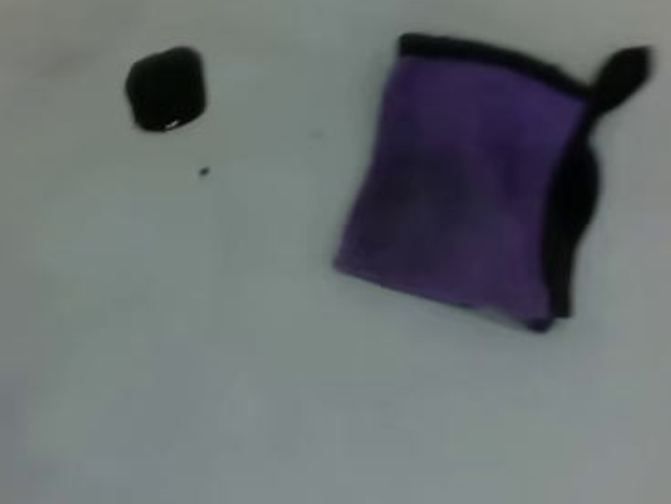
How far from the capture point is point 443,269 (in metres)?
0.49

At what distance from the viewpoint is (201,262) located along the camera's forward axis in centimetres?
50.6

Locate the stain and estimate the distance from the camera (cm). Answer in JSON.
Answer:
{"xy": [166, 87], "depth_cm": 53.5}

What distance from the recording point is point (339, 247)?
1.663 feet

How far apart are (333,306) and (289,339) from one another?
2.5 centimetres

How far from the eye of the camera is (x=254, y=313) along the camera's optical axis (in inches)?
19.61

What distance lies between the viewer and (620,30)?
541 millimetres

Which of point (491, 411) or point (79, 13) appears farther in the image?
point (79, 13)

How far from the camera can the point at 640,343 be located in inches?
19.36

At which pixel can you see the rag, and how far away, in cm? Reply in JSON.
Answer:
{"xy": [466, 184], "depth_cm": 50.5}

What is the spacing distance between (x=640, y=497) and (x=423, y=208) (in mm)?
153

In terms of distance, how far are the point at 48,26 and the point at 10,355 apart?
0.542 ft

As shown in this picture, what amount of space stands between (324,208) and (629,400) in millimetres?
157

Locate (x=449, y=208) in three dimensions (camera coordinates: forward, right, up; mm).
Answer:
(502, 50, 19)

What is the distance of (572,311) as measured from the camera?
1.619ft

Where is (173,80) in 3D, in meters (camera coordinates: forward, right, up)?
(0.536, -0.077, 0.082)

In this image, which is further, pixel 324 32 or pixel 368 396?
pixel 324 32

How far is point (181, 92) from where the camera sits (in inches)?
21.02
